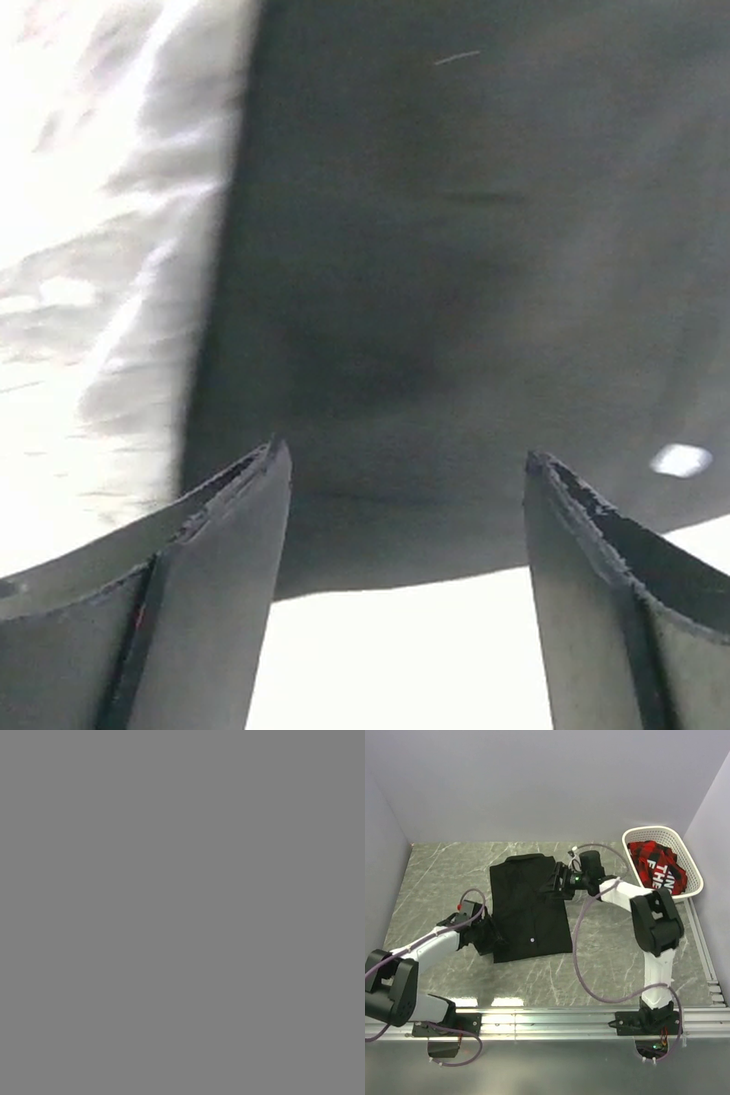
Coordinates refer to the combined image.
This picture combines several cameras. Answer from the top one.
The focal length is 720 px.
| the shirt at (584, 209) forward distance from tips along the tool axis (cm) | 7.4 |
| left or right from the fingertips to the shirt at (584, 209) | right |
